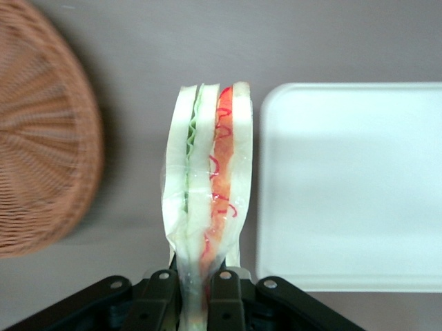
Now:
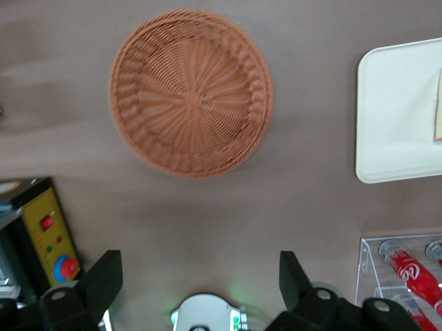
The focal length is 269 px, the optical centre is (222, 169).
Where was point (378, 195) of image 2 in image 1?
hidden
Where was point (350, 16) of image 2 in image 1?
[253, 24]
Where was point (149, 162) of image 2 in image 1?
out of view
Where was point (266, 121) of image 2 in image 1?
[89, 181]
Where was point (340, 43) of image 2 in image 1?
[236, 67]
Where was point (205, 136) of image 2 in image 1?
[10, 187]
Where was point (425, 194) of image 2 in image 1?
[363, 312]
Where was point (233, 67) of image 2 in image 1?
[52, 80]
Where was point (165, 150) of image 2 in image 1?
out of view
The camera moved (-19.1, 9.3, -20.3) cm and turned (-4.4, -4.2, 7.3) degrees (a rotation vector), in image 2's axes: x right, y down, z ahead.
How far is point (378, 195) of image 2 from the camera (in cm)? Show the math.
In image 1: hidden, so can't triangulate
Depth ≈ 58.7 cm
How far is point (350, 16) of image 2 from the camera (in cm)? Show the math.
In image 1: (253, 24)
Lens distortion: small
With the camera's turn undone = (253, 24) rotated by (4.4, 4.2, -7.3) degrees = (254, -10)
Disparity in x = 254 - 350 = -96 px
Pixels from centre = 254 - 222 = 32 px
Depth = (focal length * move right - pixels from centre * move ahead) / disparity = (269 * (-19.1) - 32 * (-20.3)) / (-96) = (-5137.9 - (-649.6)) / (-96) = -4488.3 / (-96) = 46.8 cm
